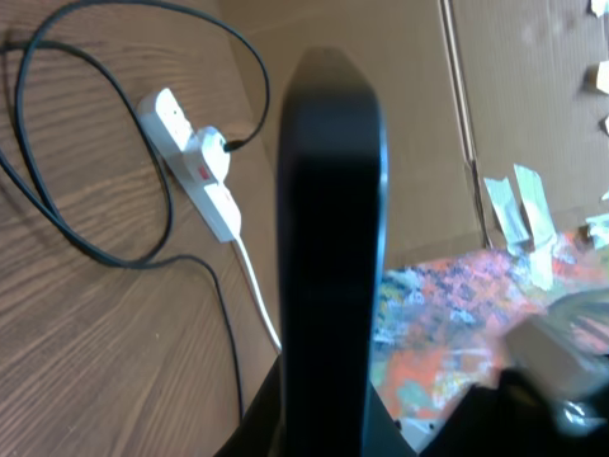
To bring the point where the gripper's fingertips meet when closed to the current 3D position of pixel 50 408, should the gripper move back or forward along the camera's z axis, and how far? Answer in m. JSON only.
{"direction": "forward", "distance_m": 0.158}

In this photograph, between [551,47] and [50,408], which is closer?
[50,408]

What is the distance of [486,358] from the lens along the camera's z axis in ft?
3.619

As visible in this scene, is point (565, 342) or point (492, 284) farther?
point (492, 284)

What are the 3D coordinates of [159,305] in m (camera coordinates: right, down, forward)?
(-0.134, 0.071, 0.389)

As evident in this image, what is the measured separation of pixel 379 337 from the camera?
1.104 meters

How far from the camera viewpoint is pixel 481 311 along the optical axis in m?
1.049

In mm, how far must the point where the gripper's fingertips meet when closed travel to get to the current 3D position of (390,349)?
1088

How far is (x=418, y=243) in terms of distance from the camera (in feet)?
3.241

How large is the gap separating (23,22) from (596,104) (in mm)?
990

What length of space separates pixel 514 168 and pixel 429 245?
26.0 centimetres

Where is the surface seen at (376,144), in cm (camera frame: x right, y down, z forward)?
(0.8, -1.0, 4.8)

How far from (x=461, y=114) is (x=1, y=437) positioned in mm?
891

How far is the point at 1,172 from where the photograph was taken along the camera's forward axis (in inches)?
10.31

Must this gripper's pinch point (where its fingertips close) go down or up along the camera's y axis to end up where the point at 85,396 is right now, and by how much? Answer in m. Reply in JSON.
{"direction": "down", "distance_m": 0.078}

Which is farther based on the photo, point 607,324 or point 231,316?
point 607,324

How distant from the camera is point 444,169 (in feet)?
3.008

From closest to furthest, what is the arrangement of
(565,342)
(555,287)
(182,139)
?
(565,342) → (182,139) → (555,287)

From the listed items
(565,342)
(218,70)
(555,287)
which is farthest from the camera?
(555,287)

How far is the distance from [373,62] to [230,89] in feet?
0.997

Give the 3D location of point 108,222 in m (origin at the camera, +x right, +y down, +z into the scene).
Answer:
(-0.161, -0.005, 0.348)

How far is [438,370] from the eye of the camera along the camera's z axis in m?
1.130

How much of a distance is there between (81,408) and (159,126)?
27.4cm

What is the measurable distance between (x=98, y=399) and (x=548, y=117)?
0.948 meters

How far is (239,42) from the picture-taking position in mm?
855

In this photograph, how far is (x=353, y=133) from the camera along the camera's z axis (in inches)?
1.90

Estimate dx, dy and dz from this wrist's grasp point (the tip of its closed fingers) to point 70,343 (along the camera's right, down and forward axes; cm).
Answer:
(-15.9, 4.2, 18.4)
